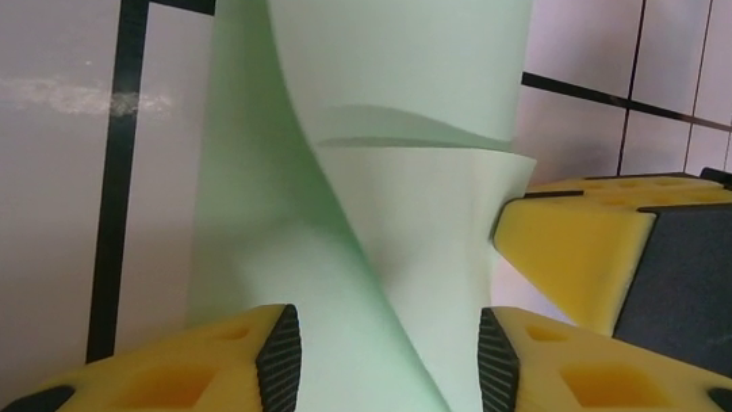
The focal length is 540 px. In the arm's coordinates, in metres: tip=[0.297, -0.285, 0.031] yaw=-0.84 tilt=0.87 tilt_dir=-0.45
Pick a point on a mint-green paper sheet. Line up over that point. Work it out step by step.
Mint-green paper sheet: pixel (379, 260)
Spot straight below the gripper: (309, 291)
Gap right in the image ≈ 0.021 m
Gap up in the image ≈ 0.000 m
Image right, in the arm's axes = (cos(yaw), sin(yaw)) = (cos(-0.84), sin(-0.84)) = (0.667, -0.745)
Image up, in the arm's axes = (-sin(yaw), cos(yaw)) = (0.745, 0.667)
Move = gap right · image right + gap up · image up = 0.021 · (0.667, -0.745) + 0.000 · (0.745, 0.667) = (0.014, -0.016) m
New position = tip + move = (0.297, -0.285) + (0.014, -0.016) = (0.311, -0.301) m
Length of the move = √(0.014² + (-0.016)²) = 0.021 m
Lined up already (within 0.02 m)? 0.021 ≥ 0.02, so no
